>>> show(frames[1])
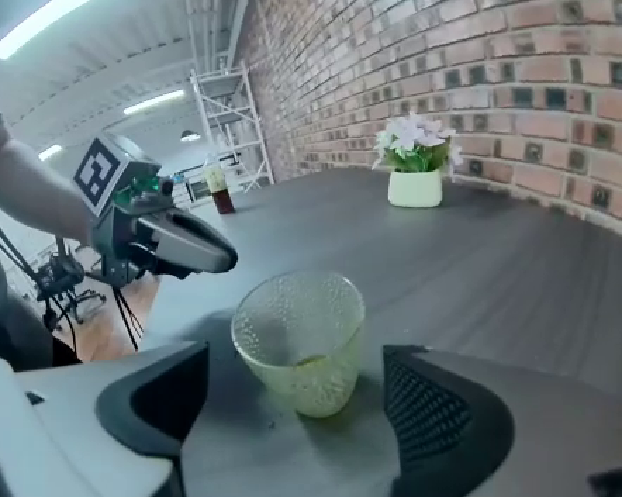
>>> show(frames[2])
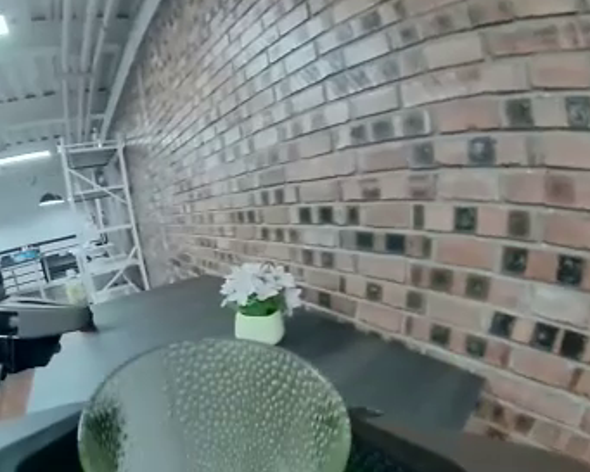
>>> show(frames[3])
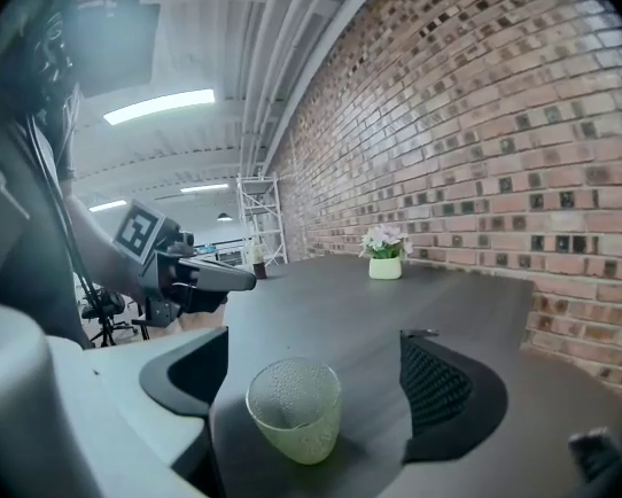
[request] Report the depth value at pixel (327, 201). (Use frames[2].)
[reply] Approx. 28.0 inches.
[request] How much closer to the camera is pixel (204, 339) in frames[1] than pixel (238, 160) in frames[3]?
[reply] 126.4 inches.
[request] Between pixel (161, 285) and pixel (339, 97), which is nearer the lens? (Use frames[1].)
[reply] Pixel (161, 285).
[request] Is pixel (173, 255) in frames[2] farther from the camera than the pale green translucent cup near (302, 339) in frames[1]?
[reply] Yes.
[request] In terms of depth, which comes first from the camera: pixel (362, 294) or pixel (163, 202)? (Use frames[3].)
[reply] Pixel (362, 294).
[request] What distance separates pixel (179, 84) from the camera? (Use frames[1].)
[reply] Approx. 127.6 inches.
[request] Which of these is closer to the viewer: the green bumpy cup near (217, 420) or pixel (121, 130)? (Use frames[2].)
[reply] The green bumpy cup near (217, 420).
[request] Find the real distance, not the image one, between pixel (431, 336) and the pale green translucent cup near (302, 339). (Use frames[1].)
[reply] Approx. 5.0 inches.
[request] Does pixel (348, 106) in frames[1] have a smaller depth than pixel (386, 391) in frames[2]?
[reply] No.
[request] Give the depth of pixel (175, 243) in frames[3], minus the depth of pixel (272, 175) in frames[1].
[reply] -92.7 inches.
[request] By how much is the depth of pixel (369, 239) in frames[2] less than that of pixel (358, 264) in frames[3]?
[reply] 10.7 inches.
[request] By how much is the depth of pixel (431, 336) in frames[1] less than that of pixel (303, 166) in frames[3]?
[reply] 60.1 inches.
